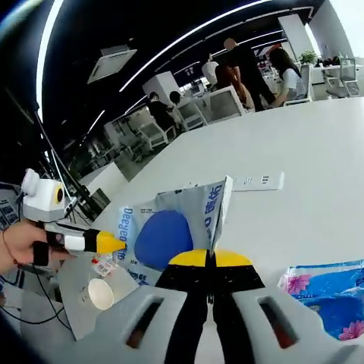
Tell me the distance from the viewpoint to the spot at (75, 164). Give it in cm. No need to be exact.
438 cm

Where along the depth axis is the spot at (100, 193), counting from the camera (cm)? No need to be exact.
194 cm

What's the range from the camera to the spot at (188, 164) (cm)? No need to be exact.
61 cm

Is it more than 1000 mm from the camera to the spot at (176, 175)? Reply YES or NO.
NO

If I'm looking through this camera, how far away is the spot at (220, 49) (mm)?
3671 mm

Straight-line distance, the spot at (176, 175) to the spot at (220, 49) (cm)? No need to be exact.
529 cm

